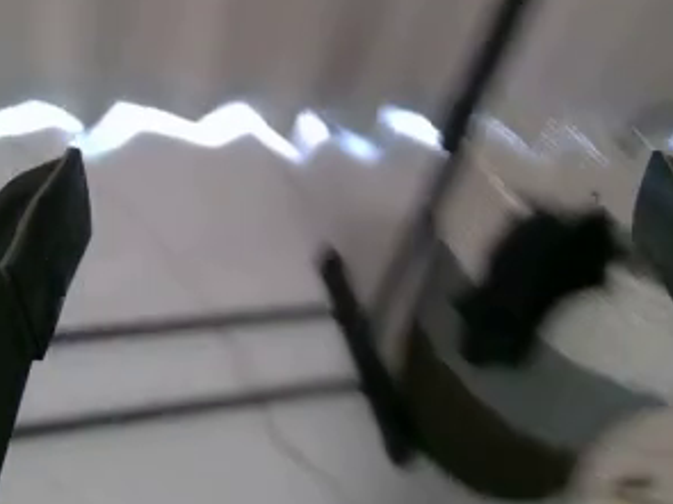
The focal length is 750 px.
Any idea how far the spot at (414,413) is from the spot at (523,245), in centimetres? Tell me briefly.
The real-world distance between the spot at (414,413) and the spot at (523,245) is approximately 43 centimetres.
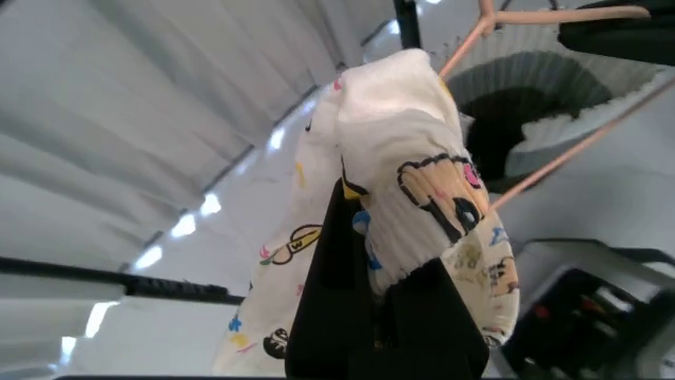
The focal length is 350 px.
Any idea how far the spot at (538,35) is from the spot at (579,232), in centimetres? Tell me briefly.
The real-world distance between the spot at (538,35) and the spot at (579,232) is approximately 61 centimetres.
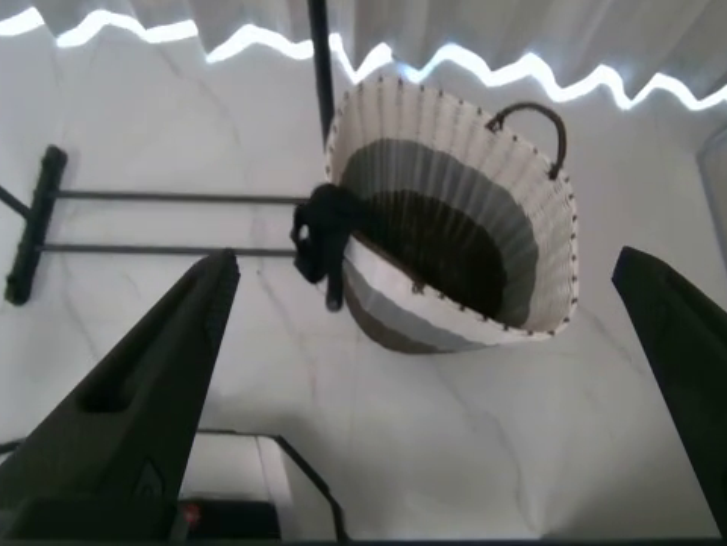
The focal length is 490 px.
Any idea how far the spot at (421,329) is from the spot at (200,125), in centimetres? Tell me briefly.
The real-world distance between the spot at (421,329) and the spot at (200,125) is approximately 84 centimetres.
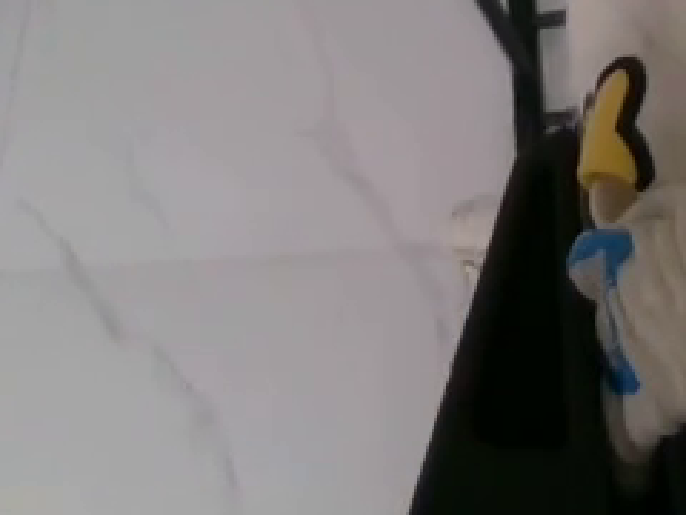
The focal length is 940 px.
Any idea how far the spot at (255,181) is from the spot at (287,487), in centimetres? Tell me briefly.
The real-world distance between the spot at (255,181) and the spot at (287,487) is approximately 41 centimetres.
